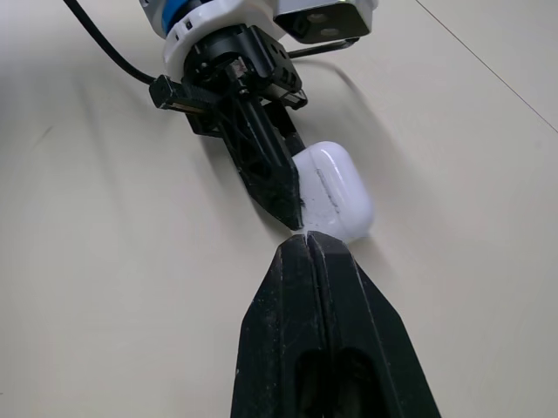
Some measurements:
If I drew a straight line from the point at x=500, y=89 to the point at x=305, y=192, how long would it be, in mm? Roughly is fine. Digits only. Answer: 215
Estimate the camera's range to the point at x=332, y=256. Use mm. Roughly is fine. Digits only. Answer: 75
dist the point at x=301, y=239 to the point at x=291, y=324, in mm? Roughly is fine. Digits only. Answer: 27
